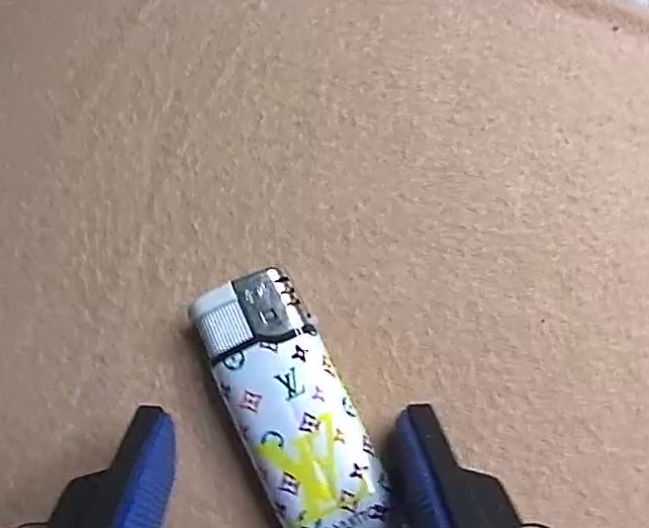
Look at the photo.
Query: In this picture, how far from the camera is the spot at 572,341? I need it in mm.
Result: 134 mm
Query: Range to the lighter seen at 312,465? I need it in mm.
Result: 118 mm
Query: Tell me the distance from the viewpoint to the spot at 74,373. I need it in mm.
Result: 138 mm
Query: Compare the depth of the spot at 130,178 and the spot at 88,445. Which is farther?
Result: the spot at 130,178
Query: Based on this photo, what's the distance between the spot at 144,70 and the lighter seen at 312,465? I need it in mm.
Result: 116 mm
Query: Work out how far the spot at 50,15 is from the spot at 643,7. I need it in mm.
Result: 188 mm
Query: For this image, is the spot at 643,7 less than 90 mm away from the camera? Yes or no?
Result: no
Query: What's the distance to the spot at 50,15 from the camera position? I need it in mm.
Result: 177 mm
